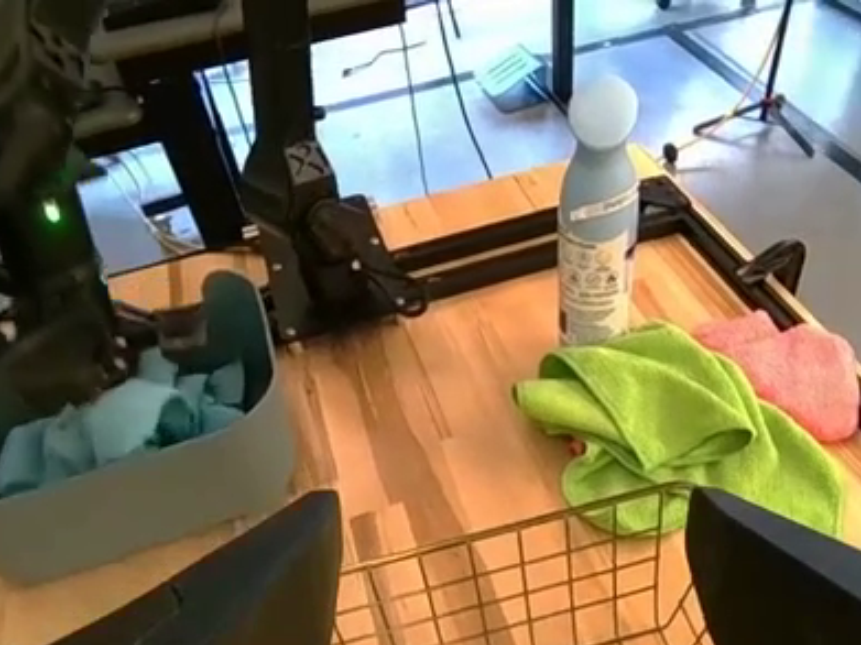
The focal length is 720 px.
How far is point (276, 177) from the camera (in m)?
0.60
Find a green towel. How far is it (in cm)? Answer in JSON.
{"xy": [646, 395], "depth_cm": 54.3}
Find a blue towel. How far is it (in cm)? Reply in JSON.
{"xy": [166, 408], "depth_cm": 49.9}
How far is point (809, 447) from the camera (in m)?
0.53
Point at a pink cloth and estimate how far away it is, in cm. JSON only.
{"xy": [798, 362], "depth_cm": 57.0}
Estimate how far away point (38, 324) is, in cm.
46.1
